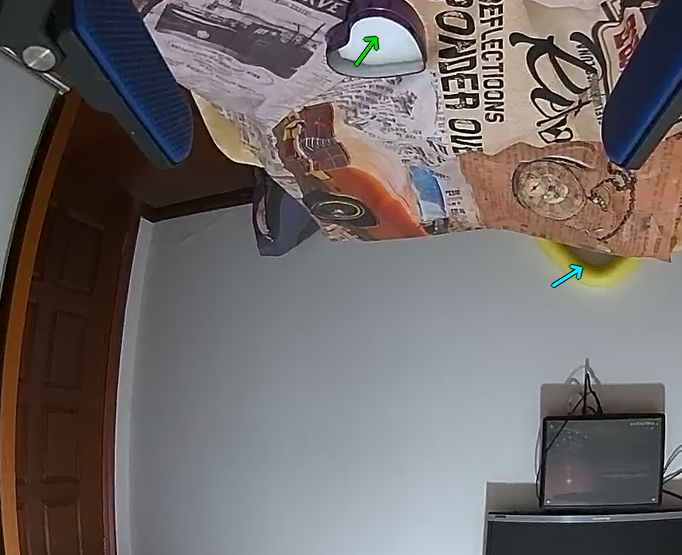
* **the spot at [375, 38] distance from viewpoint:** 1.4 ft
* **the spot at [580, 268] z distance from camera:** 4.8 ft
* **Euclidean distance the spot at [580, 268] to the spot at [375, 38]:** 4.2 ft
